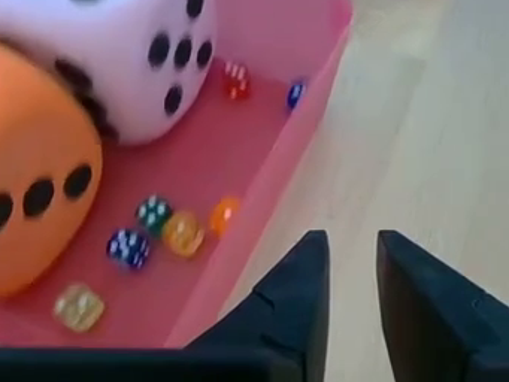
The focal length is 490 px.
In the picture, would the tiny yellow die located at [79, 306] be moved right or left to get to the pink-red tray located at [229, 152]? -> right
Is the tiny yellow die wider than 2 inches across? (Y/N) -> N
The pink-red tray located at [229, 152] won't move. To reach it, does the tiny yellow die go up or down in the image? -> up
